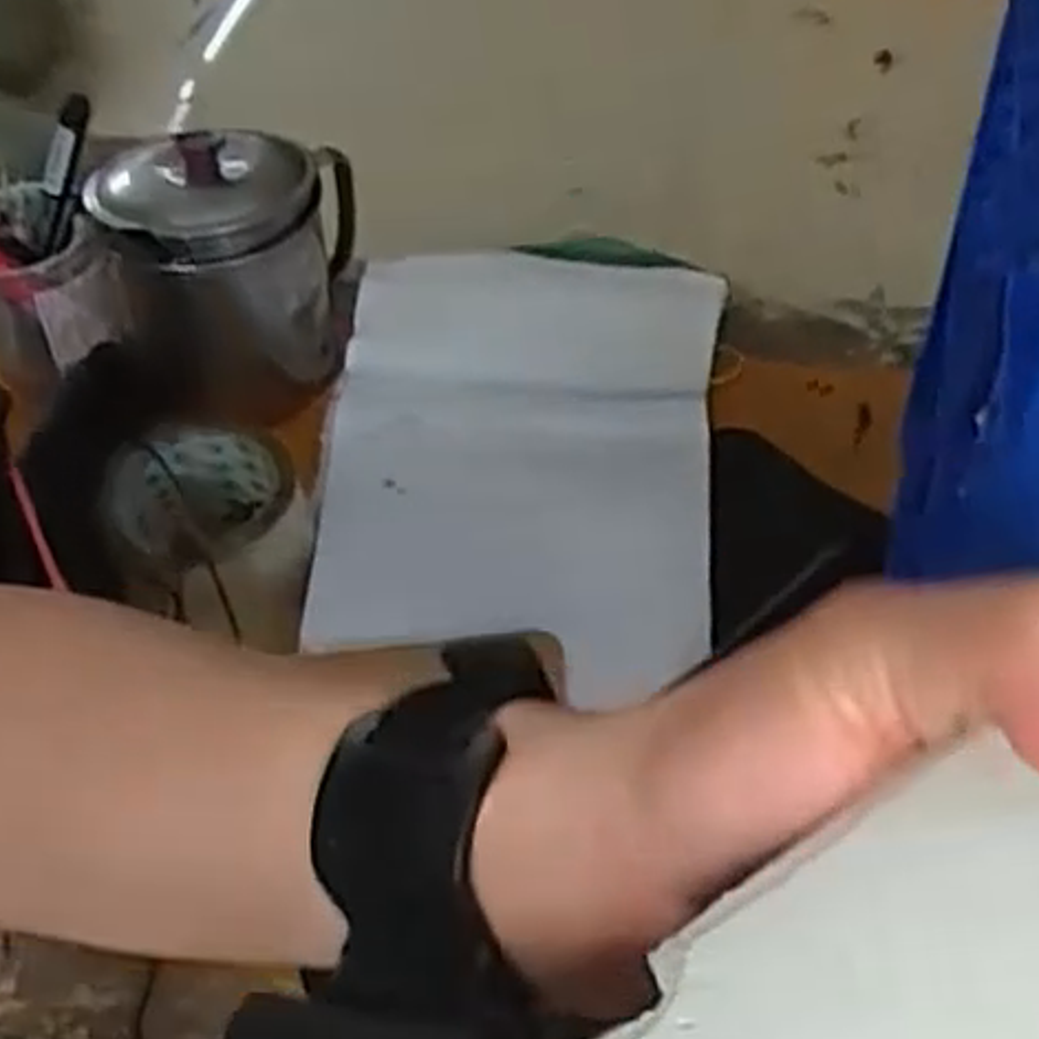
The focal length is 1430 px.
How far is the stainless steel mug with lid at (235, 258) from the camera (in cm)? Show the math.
Edge pixels: (227, 127), (226, 418)
Real span ≈ 16.3 cm
Span in pixels = √((227 - 226)² + (418 - 127)²) = 291 px
Depth = focal length · real span / span in pixels = 1430 · 16.3 / 291 = 80.1 cm
